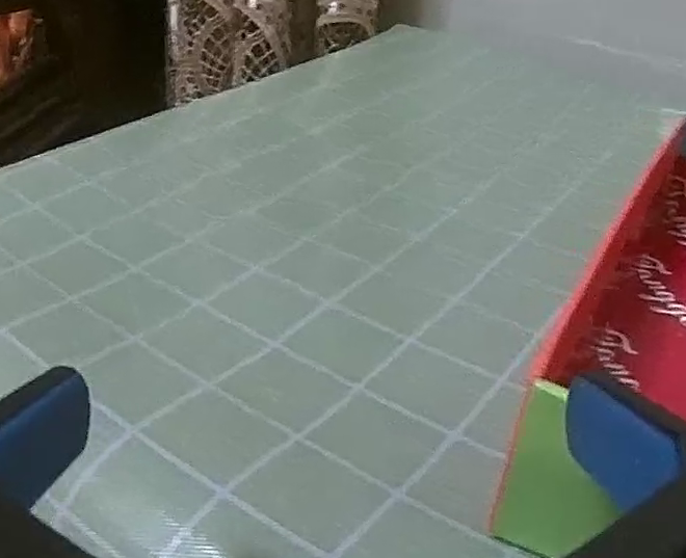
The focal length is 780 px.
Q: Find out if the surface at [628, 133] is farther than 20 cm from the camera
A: Yes
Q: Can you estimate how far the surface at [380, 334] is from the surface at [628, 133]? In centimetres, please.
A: Roughly 28.2 cm
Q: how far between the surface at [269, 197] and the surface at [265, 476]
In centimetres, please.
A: Roughly 17.8 cm
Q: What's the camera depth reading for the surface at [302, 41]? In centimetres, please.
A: Roughly 66.9 cm
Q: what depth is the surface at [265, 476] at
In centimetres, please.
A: Roughly 21.7 cm
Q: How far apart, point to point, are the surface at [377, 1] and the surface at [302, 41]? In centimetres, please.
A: Roughly 7.8 cm
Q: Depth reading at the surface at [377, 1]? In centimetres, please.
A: Roughly 67.2 cm
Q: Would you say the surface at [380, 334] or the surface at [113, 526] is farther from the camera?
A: The surface at [380, 334]
